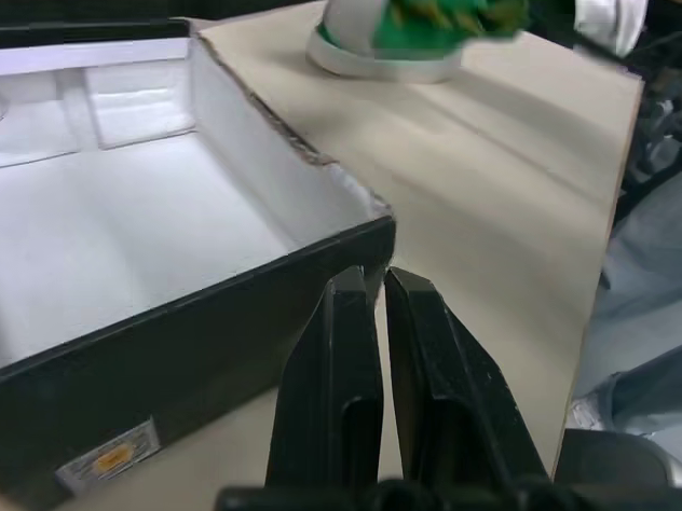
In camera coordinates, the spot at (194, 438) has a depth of 15.9 centimetres.
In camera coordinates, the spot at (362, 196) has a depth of 15.8 centimetres.
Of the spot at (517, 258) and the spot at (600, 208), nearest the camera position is the spot at (517, 258).
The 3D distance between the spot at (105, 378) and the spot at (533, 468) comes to 9.6 centimetres.
